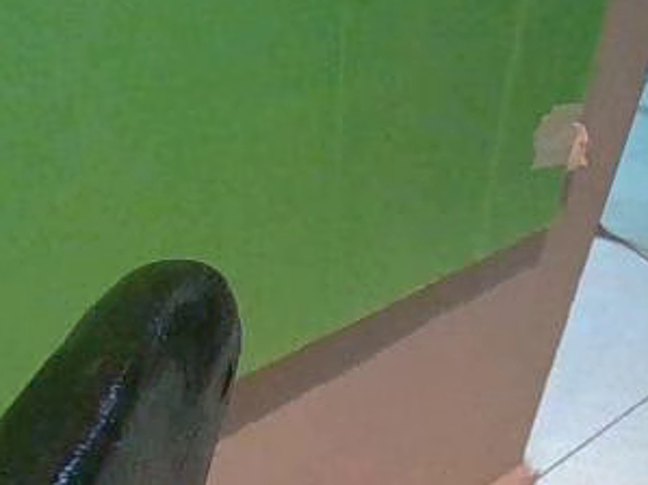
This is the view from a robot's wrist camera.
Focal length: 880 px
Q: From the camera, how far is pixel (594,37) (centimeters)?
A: 48.3 cm
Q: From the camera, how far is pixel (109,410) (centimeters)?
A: 7.2 cm
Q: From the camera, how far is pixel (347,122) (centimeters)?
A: 40.8 cm
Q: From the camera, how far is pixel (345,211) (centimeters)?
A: 44.0 cm
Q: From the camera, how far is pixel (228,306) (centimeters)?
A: 9.9 cm
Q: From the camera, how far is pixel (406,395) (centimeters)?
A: 61.1 cm
